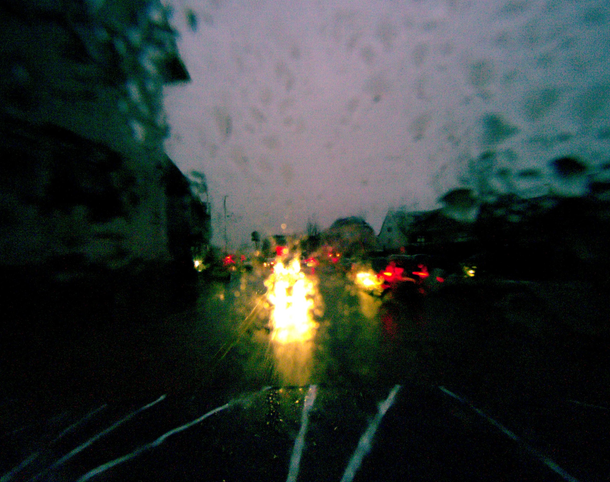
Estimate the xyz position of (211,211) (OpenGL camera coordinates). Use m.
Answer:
(-15.69, 4.84, -43.67)

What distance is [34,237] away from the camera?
12.9ft

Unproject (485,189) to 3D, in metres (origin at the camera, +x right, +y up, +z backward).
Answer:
(7.12, 1.99, -9.75)

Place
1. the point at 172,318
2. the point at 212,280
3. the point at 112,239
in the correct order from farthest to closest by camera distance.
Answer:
the point at 212,280 > the point at 172,318 > the point at 112,239

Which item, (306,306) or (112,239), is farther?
(306,306)

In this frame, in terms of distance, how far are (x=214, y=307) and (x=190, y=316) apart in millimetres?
1492

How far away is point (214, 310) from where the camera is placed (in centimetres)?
784

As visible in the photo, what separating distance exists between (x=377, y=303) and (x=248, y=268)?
77.4 feet

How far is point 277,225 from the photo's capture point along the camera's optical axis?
5227cm

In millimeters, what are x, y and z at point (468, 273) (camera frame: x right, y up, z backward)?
(10410, -2096, -15374)

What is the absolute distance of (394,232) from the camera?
63.7 meters

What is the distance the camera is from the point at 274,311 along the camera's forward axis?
8.11 meters

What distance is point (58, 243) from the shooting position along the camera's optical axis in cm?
424

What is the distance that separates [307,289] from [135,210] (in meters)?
9.20

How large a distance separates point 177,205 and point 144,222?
12712mm

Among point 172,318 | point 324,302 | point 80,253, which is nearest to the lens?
point 80,253

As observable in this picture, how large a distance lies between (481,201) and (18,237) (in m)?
12.1

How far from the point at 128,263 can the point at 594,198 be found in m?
37.2

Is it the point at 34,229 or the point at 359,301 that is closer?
the point at 34,229

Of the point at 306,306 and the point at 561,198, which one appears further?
the point at 561,198

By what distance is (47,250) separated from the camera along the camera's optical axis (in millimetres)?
4074

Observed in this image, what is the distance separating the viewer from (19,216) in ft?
12.6

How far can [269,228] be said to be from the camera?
52.1 meters
